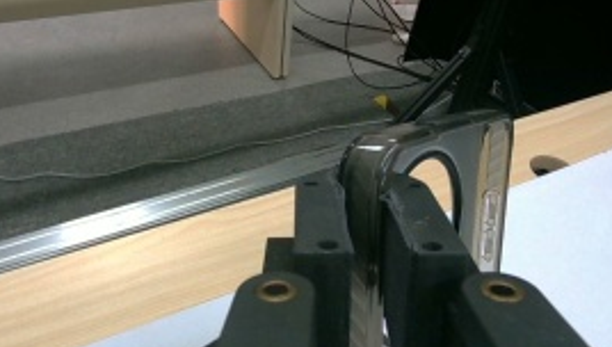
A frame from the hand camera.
Report the depth value at the case at column 478, row 192. Answer: 13.3 cm.
Report the depth value at the surface at column 71, row 261. Answer: 38.2 cm.
Report the depth value at the surface at column 316, row 35. Answer: 213.8 cm.
